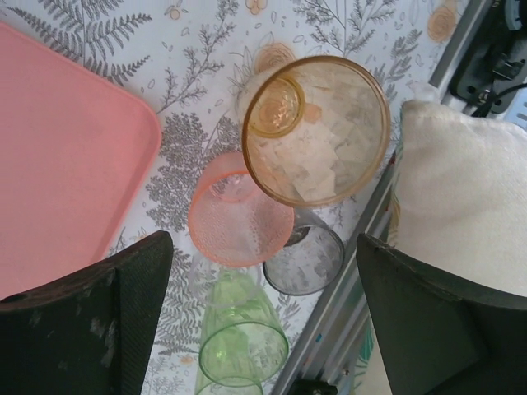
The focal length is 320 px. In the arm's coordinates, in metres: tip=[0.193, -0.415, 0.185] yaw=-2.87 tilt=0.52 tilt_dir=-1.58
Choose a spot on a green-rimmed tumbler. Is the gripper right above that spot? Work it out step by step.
Green-rimmed tumbler: at (244, 349)
Where the gripper would land: (237, 157)
Gap right in the image ≈ -0.005 m, ignoring height (the point only appears right of the landing spot because of the viewpoint)
Gap up in the image ≈ -0.166 m
Image right, in the arm's axes = (cos(yaw), sin(yaw)) = (cos(-2.87), sin(-2.87)) = (-0.963, -0.268)
Image up, in the arm's axes = (-sin(yaw), cos(yaw)) = (0.268, -0.963)
Move = gap right × image right + gap up × image up = -0.005 × (-0.963, -0.268) + (-0.166) × (0.268, -0.963) = (-0.040, 0.161) m
Target = tip + move = (0.193, -0.415) + (-0.040, 0.161) = (0.153, -0.254) m
Length of the move = √((-0.040)² + 0.161²) = 0.166 m
Lined up (within 0.02 m)? 0.166 ≥ 0.02, so no
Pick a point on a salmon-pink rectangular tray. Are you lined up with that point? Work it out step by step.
Salmon-pink rectangular tray: at (81, 140)
Where the gripper would land: (237, 157)
Gap right in the image ≈ -0.137 m
Gap up in the image ≈ 0.018 m
Image right, in the arm's axes = (cos(yaw), sin(yaw)) = (cos(-2.87), sin(-2.87)) = (-0.963, -0.268)
Image up, in the arm's axes = (-sin(yaw), cos(yaw)) = (0.268, -0.963)
Move = gap right × image right + gap up × image up = -0.137 × (-0.963, -0.268) + 0.018 × (0.268, -0.963) = (0.137, 0.019) m
Target = tip + move = (0.193, -0.415) + (0.137, 0.019) = (0.330, -0.396) m
Length of the move = √(0.137² + 0.019²) = 0.138 m
Lined up (within 0.02 m)? 0.138 ≥ 0.02, so no
